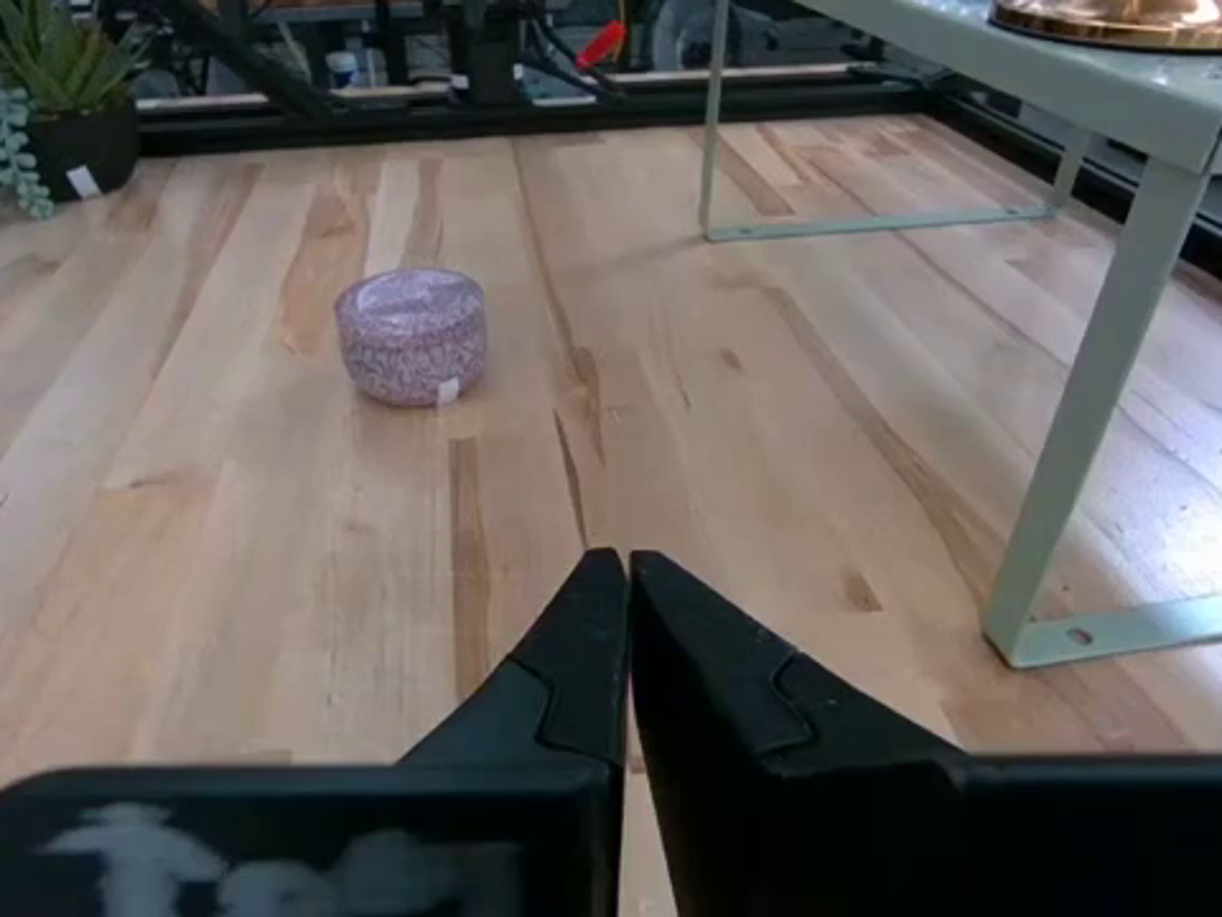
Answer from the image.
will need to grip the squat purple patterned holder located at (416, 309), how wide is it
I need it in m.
0.058 meters wide.
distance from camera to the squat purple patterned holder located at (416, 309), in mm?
The squat purple patterned holder located at (416, 309) sits about 333 millimeters away.
